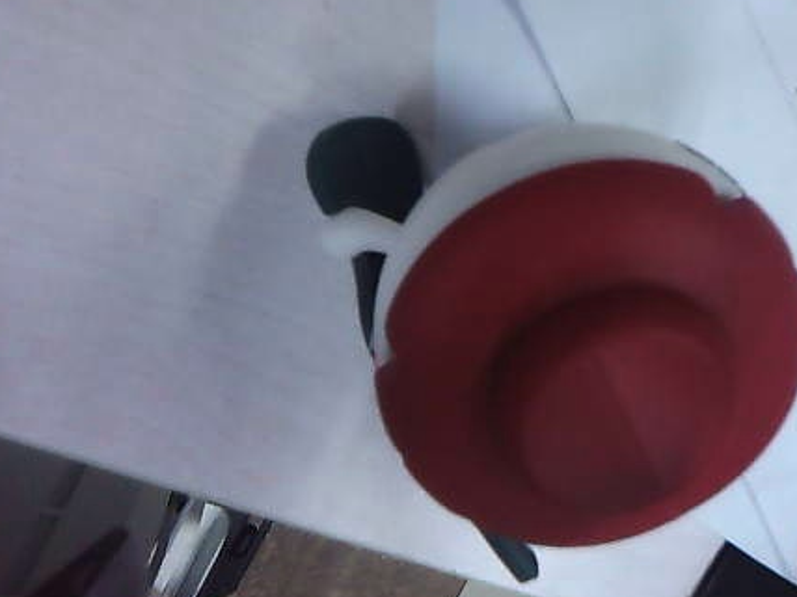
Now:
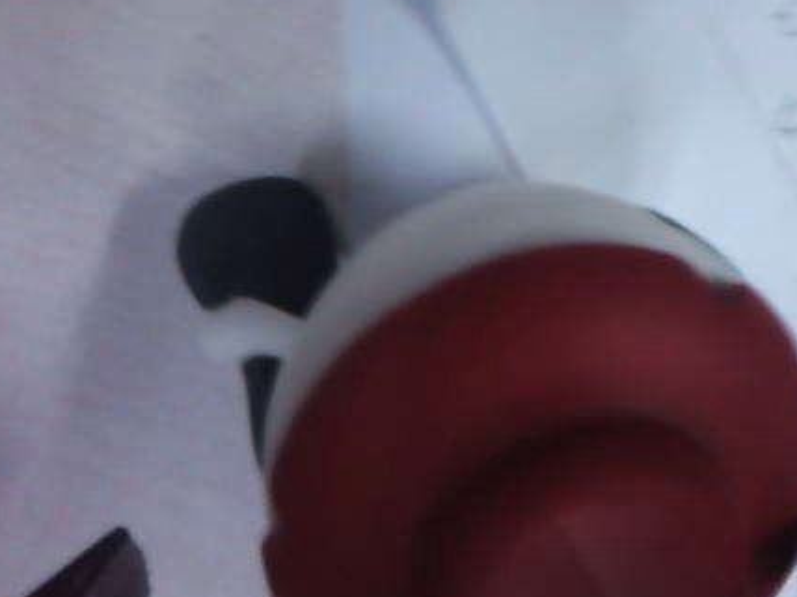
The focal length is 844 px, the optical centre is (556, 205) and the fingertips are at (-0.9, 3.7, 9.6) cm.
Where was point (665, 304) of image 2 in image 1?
[687, 203]
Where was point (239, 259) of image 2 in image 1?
[351, 178]
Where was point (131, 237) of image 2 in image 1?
[260, 163]
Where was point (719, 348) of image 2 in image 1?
[728, 242]
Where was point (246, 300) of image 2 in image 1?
[357, 209]
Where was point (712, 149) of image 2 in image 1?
[737, 105]
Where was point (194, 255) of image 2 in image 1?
[319, 172]
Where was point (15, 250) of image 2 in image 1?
[170, 171]
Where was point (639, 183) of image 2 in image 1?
[675, 130]
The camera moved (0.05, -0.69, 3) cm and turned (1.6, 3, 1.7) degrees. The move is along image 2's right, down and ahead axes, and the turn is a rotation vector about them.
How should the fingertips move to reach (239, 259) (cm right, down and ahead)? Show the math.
Same point in image 1: (351, 178)
Lens distortion: small
Corrected for the turn = (351, 178) rotated by (-1.6, -3, -1.7) degrees = (303, 208)
Parallax in x = 303 − 239 = 64 px
Pixels from centre = 303 − 556 = -253 px
Depth = (focal length × move right − pixels from centre × move ahead) / parallax = (844 × 0.05 − (-253) × 3) / 64 = (42.2 − (-759)) / 64 = 801.2 / 64 = 12.5 cm
Right of the camera = (x − centre x) × depth / focal length = (239 − 556) × 12.5 / 844 = -4.7 cm
Down from the camera = (y − centre y) × depth / focal length = (259 − 205) × 12.5 / 844 = 0.8 cm
Offset = (right, down, depth) − fingertips = (-4.7, 0.8, 12.5) − (-0.9, 3.7, 9.6) = (-3.8, -2.9, 2.9) cm
Would the fingertips close on that exact spot? no
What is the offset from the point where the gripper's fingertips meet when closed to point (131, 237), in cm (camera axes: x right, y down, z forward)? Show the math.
Same point in image 1: (260, 163)
Lens distortion: small
Corrected for the turn = (260, 163) rotated by (-1.6, -3, -1.7) degrees = (209, 196)
Parallax in x = 209 − 131 = 78 px
Pixels from centre = 209 − 556 = -347 px
Depth = (focal length × move right − pixels from centre × move ahead) / parallax = (844 × 0.05 − (-347) × 3) / 78 = (42.2 − (-1041)) / 78 = 1083.2 / 78 = 13.9 cm
Right of the camera = (x − centre x) × depth / focal length = (131 − 556) × 13.9 / 844 = -7.0 cm
Down from the camera = (y − centre y) × depth / focal length = (237 − 205) × 13.9 / 844 = 0.5 cm
Offset = (right, down, depth) − fingertips = (-7.0, 0.5, 13.9) − (-0.9, 3.7, 9.6) = (-6.1, -3.2, 4.3) cm
Would the fingertips close on that exact spot? no
